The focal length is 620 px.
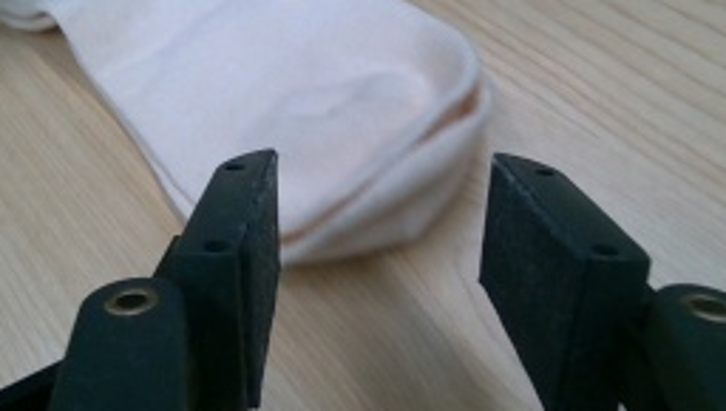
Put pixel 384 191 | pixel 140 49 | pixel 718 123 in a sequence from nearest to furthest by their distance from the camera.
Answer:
pixel 384 191 → pixel 718 123 → pixel 140 49

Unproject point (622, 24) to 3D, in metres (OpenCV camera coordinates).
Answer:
(0.068, -0.048, 0.164)

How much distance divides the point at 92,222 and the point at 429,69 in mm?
93

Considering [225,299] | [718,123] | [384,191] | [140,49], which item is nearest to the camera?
[225,299]

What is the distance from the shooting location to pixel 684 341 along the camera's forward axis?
0.208ft

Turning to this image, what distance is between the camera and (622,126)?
0.15 m

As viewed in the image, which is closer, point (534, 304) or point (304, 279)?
point (534, 304)

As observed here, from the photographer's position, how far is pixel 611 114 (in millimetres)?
150

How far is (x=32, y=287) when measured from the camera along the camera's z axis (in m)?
0.15

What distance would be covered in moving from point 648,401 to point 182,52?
14.8 centimetres

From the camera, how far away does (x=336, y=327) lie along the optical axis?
132 mm

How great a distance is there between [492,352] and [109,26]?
142mm

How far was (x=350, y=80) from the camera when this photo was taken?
156 mm

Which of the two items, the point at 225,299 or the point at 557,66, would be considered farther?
the point at 557,66

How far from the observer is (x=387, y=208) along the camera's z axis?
0.12m

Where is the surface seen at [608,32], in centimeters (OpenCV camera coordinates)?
(6.4, -4.6, 16.3)

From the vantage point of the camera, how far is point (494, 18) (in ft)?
0.56

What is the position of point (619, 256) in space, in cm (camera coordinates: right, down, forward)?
(2.9, 0.6, 7.1)

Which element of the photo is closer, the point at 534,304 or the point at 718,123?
the point at 534,304

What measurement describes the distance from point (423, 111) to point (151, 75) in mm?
82

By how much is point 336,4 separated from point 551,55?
0.06 metres

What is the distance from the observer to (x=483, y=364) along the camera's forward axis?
12.4cm

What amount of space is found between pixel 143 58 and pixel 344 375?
0.11 meters
